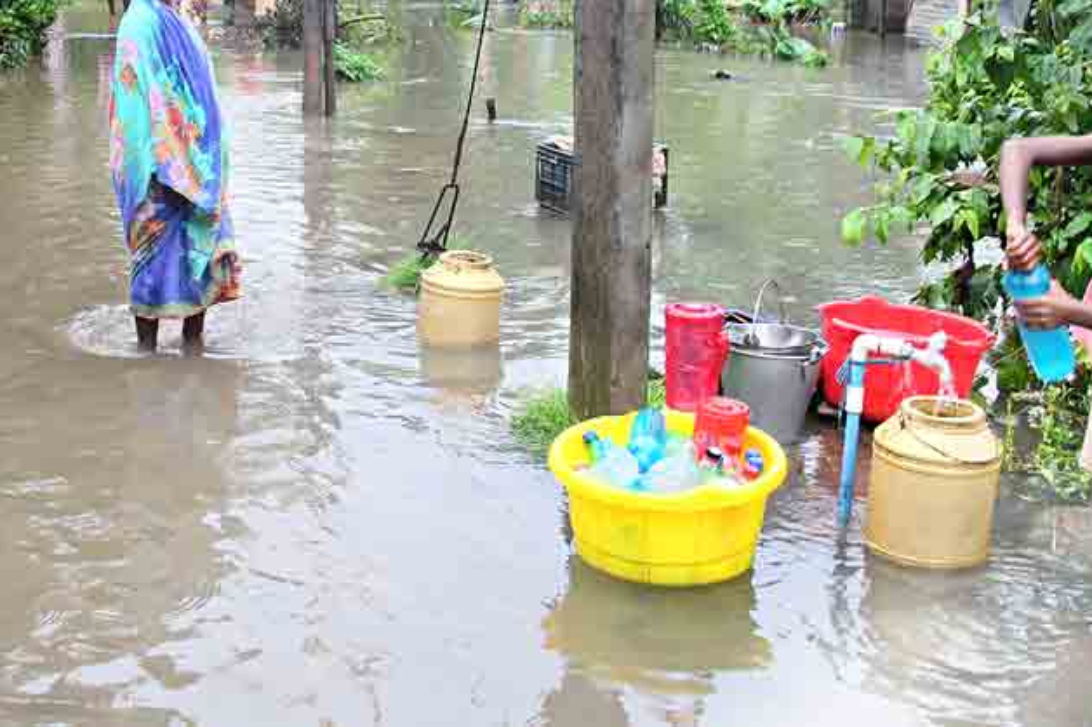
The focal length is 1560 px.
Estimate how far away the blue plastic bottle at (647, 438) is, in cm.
458.2
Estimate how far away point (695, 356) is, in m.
5.473
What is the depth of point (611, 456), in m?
4.570
